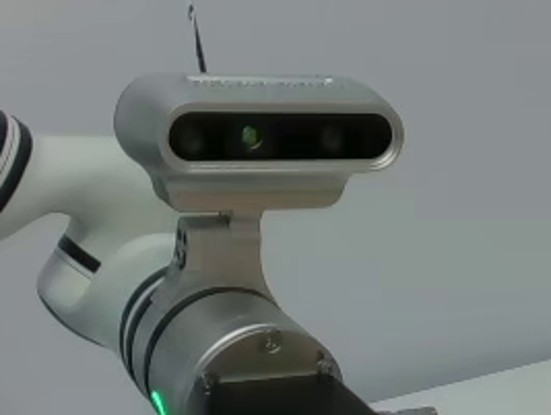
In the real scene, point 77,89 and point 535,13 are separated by 0.324 meters, point to point.
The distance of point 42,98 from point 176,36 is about 0.100 meters.
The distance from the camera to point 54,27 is 0.853 meters.
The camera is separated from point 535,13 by 0.885 meters.
